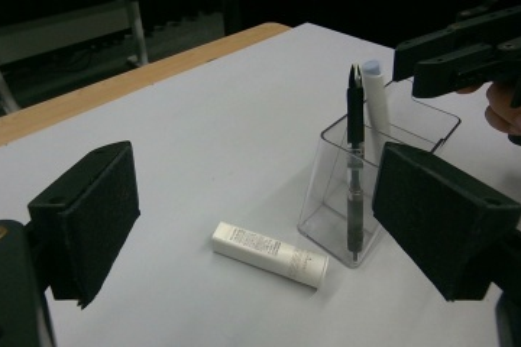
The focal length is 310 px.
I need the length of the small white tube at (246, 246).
8.6 centimeters
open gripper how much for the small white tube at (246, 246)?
2.4 centimeters
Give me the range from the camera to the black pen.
21.4 centimeters
